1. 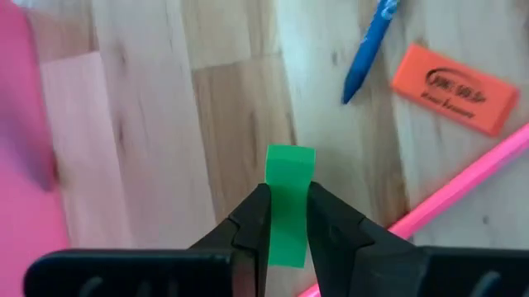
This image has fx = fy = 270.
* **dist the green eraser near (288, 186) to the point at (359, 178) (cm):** 4
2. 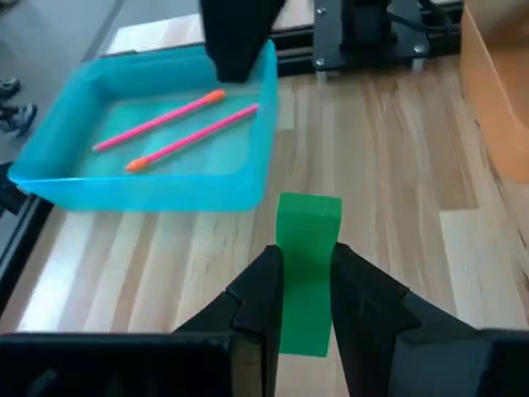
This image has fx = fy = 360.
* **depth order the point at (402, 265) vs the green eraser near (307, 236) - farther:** point at (402, 265)
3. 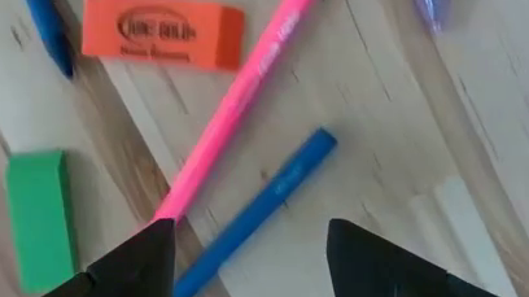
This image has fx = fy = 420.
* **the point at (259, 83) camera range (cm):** 13
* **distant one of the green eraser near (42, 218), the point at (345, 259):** green eraser near (42, 218)
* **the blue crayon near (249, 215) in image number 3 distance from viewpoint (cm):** 14
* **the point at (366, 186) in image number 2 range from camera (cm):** 33
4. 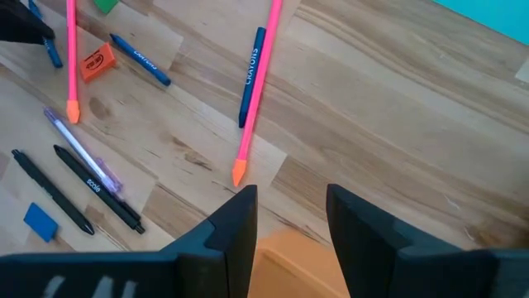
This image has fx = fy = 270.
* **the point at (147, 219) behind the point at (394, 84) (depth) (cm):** 6
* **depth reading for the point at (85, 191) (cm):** 30
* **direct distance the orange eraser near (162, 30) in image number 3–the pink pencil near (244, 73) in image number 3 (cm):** 3
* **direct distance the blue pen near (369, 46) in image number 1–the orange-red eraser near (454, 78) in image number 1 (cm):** 4
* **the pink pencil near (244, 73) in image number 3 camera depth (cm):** 13
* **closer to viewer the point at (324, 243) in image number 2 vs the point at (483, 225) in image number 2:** point at (324, 243) in image number 2
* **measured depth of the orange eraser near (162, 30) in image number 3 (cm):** 13
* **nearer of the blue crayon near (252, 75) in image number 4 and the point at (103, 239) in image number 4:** blue crayon near (252, 75) in image number 4
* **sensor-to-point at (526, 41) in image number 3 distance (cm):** 14
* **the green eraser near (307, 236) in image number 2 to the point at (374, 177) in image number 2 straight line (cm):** 25
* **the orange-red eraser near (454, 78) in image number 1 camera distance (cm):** 11
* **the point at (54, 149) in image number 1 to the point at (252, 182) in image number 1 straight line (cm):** 10
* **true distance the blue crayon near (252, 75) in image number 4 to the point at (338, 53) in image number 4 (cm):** 8
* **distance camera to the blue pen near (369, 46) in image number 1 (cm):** 11
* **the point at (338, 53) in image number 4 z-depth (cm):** 22
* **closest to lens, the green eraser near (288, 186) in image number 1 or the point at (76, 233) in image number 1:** green eraser near (288, 186) in image number 1
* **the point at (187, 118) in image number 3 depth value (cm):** 14
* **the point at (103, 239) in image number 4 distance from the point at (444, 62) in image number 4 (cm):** 37
